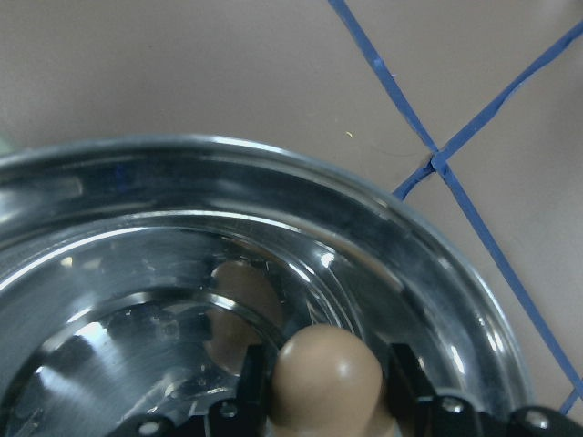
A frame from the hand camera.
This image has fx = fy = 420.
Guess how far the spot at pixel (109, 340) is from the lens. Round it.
19cm
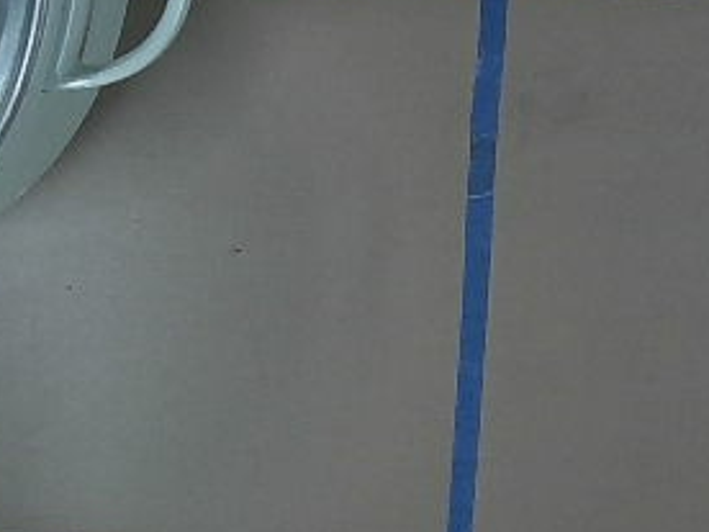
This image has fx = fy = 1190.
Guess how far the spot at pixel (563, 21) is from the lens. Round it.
44cm
